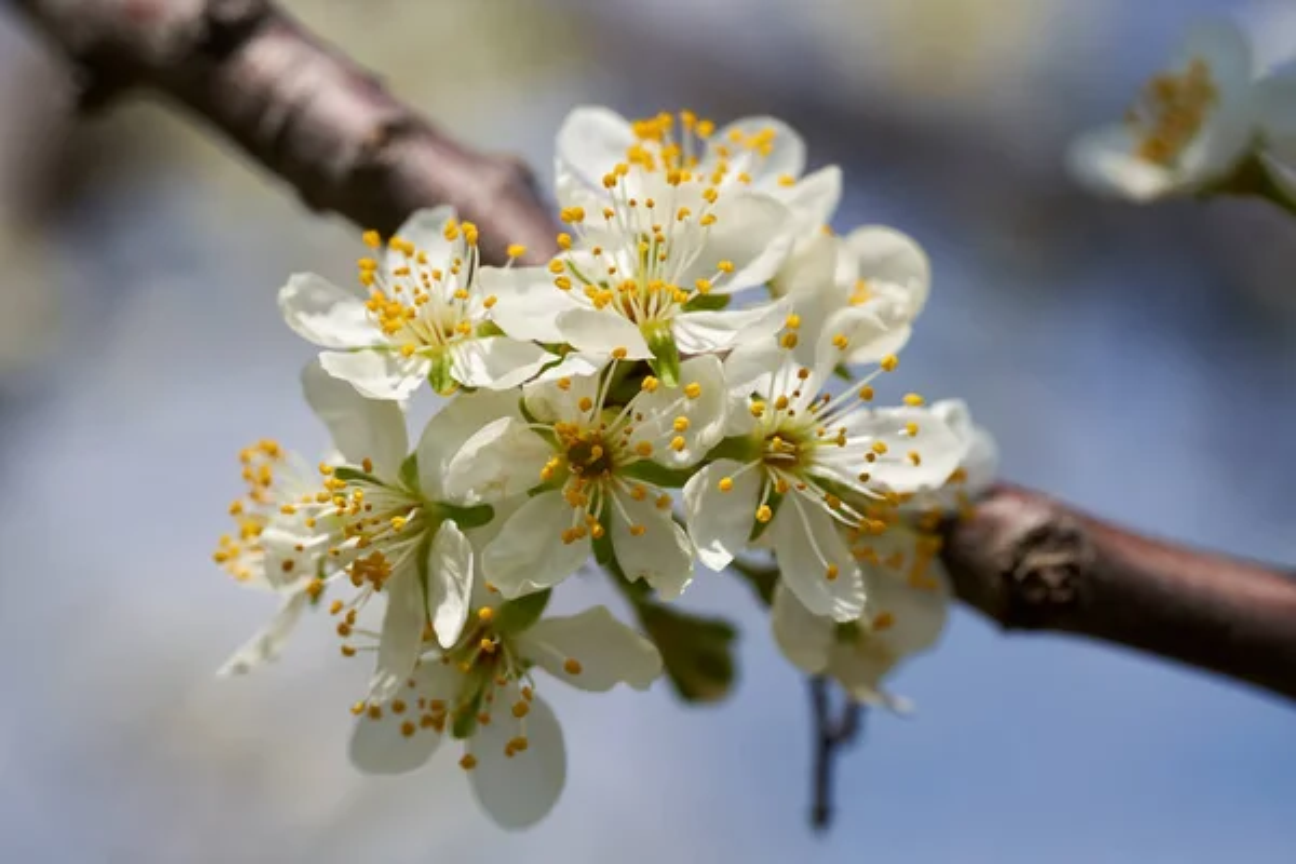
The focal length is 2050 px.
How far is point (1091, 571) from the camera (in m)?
0.195
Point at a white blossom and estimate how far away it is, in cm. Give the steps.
Location: (374, 528)
Opposite edges: (370, 696), (396, 407)
Size in the image = √((396 − 370)² + (696 − 407)²) = 290 px
Actual size ≈ 2.5 cm
Distance = focal length × actual size ÷ size in the image = 2050 × 2.5 ÷ 290 = 17.7 cm
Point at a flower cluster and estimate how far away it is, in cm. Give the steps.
Location: (605, 446)
Opposite edges: (230, 666), (923, 290)
Size in the image = √((923 − 230)² + (666 − 290)²) = 788 px
Actual size ≈ 6.7 cm
Distance = focal length × actual size ÷ size in the image = 2050 × 6.7 ÷ 788 = 17.4 cm
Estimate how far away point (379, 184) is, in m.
0.213
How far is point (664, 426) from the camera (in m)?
0.166
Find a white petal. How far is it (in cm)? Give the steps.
Location: (592, 651)
Opposite edges: (519, 638), (659, 666)
Size in the image = √((659 − 519)² + (666 − 638)²) = 143 px
Actual size ≈ 1.2 cm
Distance = focal length × actual size ÷ size in the image = 2050 × 1.2 ÷ 143 = 17.2 cm
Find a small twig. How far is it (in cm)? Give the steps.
Location: (830, 746)
Opposite edges: (819, 830), (828, 681)
Size in the image = √((828 − 819)² + (830 − 681)²) = 149 px
Actual size ≈ 1.6 cm
Distance = focal length × actual size ÷ size in the image = 2050 × 1.6 ÷ 149 = 22.0 cm
